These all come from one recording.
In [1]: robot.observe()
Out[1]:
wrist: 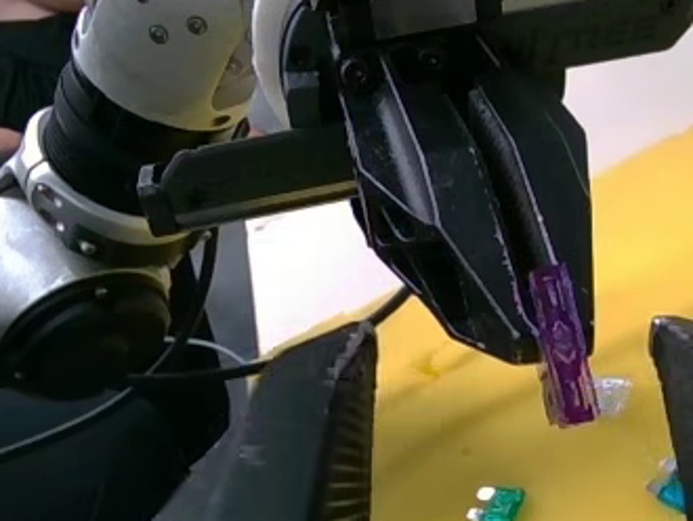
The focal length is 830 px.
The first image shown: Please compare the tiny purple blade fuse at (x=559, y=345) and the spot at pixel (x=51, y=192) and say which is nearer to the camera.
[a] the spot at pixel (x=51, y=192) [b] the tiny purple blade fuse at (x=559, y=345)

b

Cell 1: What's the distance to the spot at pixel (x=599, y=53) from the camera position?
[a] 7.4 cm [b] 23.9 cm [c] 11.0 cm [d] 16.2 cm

d

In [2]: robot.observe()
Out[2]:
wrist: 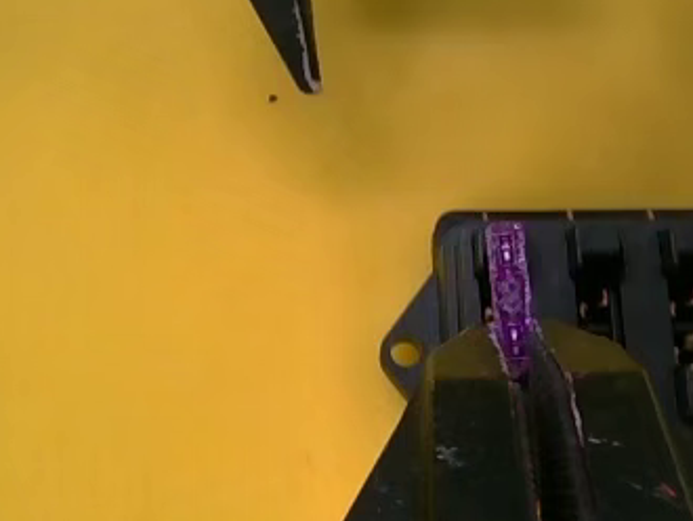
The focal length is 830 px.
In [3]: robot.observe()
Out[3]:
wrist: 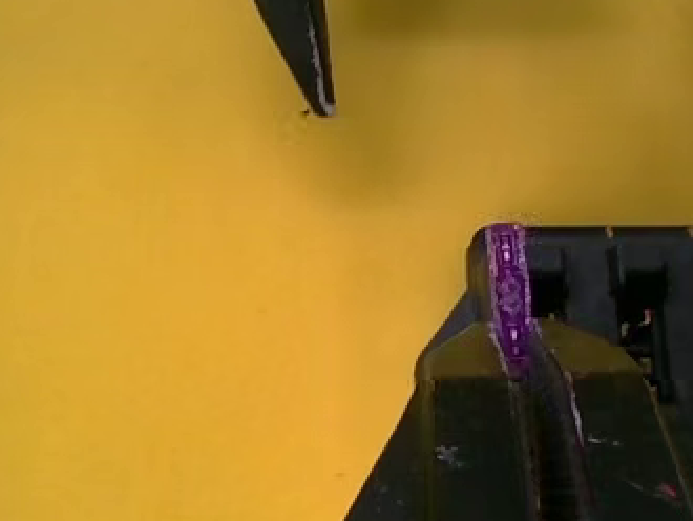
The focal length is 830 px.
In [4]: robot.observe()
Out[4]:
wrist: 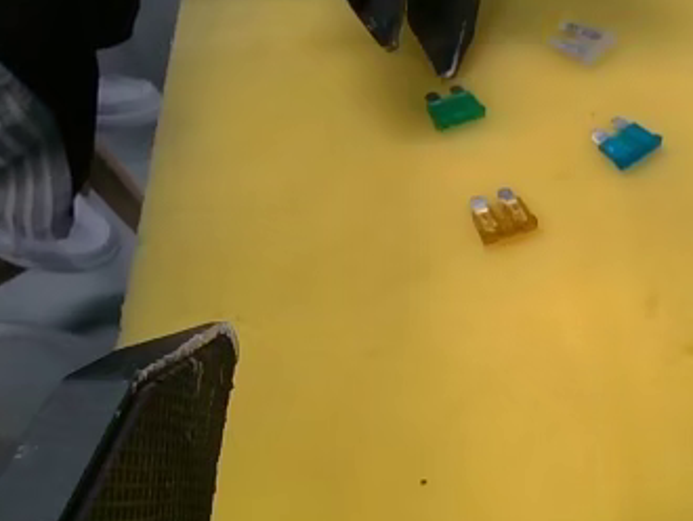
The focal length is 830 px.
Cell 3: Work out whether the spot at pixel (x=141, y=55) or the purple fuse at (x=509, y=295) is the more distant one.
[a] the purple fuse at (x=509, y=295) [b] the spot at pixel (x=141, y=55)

b

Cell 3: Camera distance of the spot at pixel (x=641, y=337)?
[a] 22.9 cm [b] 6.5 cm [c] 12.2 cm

c

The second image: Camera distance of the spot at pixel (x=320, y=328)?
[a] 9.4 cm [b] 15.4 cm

b

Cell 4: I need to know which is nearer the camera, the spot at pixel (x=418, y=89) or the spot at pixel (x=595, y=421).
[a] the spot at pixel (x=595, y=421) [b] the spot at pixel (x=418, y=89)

a

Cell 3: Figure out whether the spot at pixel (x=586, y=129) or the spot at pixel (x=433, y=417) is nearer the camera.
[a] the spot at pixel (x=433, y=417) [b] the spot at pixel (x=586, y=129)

a

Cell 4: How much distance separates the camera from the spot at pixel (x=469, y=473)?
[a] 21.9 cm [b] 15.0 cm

a

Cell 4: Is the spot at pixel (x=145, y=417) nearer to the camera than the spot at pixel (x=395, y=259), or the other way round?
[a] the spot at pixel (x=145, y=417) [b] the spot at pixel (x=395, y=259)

a

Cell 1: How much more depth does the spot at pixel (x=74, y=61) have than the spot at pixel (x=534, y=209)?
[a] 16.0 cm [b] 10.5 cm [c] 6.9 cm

a

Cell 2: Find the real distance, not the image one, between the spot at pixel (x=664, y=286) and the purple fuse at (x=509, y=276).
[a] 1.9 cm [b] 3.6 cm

b

